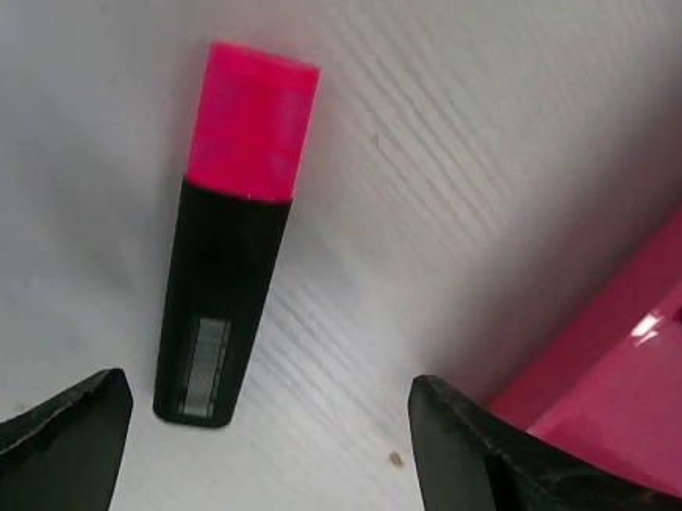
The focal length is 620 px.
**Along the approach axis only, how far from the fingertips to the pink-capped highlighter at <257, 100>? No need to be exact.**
approximately 5 centimetres

